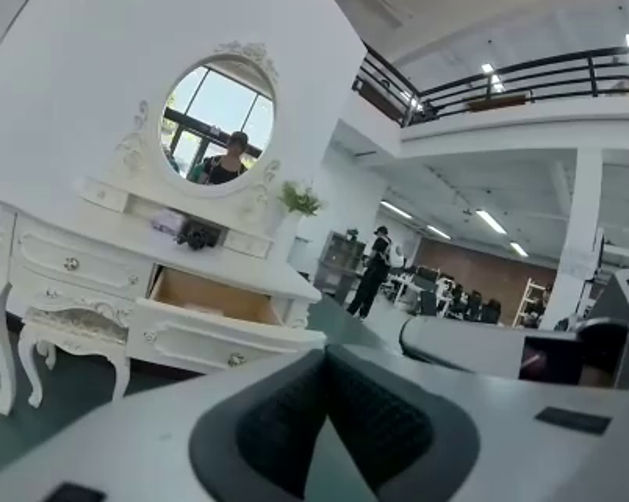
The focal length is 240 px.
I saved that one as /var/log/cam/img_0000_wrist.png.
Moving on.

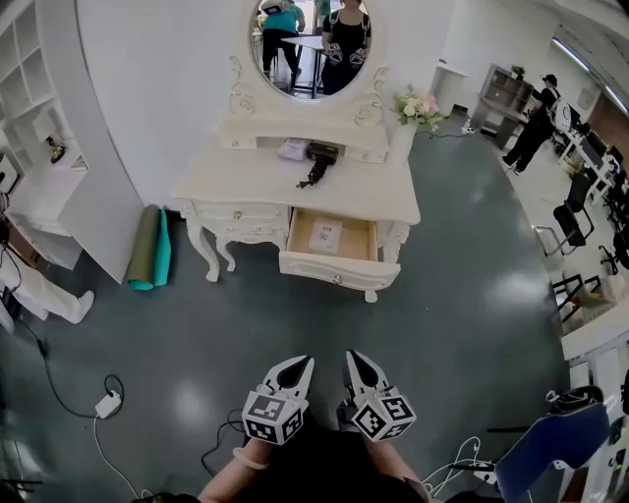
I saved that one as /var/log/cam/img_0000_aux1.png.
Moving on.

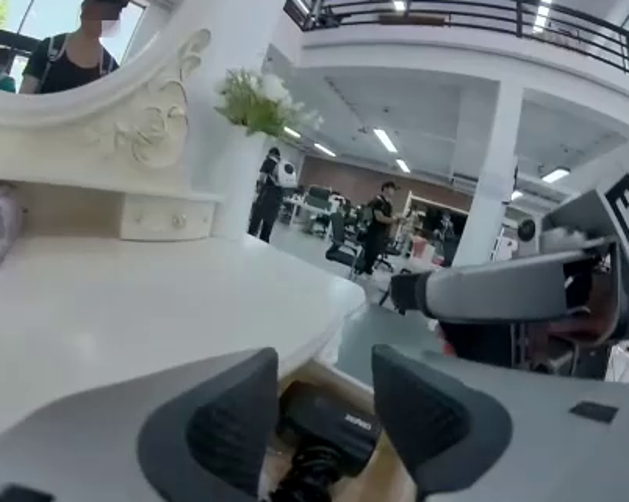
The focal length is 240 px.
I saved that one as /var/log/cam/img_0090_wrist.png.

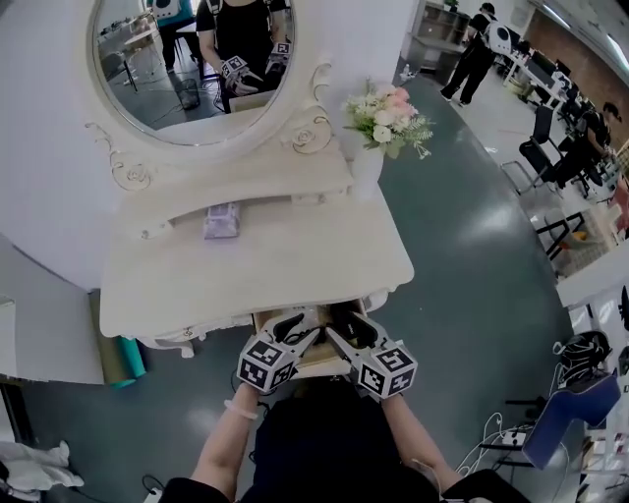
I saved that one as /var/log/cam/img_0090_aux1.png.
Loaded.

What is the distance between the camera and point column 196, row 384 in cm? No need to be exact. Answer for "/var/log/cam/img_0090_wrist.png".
8 cm
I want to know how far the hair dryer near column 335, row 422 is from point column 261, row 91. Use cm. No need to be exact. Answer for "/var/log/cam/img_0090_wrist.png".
51 cm
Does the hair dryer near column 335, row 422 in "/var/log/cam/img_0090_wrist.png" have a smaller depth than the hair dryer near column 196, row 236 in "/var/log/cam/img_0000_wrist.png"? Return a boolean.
true
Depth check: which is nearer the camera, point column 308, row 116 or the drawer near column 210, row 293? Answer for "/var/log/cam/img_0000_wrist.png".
the drawer near column 210, row 293
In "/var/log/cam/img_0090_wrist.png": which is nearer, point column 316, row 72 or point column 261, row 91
point column 261, row 91
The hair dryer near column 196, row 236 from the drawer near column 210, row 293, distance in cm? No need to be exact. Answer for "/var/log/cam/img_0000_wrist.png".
17 cm
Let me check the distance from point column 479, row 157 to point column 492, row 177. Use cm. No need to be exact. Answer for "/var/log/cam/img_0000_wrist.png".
104 cm
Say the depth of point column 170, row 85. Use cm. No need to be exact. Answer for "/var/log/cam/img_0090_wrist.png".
34 cm
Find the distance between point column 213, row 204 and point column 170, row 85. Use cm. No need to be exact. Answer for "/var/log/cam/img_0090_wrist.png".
25 cm
